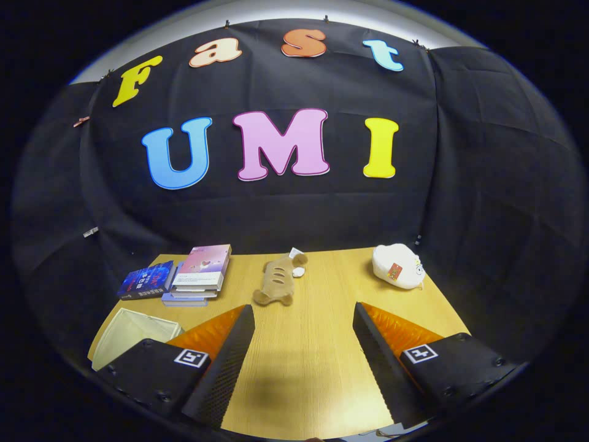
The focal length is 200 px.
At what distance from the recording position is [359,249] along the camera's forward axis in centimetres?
78.8

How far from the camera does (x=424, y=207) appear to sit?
88.6cm

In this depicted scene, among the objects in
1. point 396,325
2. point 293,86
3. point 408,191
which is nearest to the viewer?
point 396,325

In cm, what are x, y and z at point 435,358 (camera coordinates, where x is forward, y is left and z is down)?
(4.8, -5.8, 6.6)

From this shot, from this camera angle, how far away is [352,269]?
671 millimetres

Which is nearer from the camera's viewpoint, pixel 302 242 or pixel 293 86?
pixel 293 86

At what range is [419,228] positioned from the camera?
3.056ft

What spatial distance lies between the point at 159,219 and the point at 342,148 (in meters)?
0.911

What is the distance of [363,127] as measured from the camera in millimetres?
718

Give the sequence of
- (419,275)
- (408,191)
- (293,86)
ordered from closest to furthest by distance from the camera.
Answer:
(419,275), (293,86), (408,191)

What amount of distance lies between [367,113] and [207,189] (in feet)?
2.503

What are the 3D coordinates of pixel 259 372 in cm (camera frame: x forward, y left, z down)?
(31.4, 8.4, 38.0)

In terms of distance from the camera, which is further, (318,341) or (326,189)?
(326,189)

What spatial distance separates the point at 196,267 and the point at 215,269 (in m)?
0.074

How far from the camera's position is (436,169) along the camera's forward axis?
816 mm

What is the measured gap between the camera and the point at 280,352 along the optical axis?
37.3 centimetres

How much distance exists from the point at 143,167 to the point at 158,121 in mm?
252

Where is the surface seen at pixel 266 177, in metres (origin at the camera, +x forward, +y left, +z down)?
(0.773, 0.111, -0.199)

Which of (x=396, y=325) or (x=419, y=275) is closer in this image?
(x=396, y=325)

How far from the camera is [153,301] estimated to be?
20.80 inches

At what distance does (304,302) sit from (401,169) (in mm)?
760

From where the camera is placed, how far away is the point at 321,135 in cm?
72.0

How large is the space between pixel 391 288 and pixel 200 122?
978 millimetres
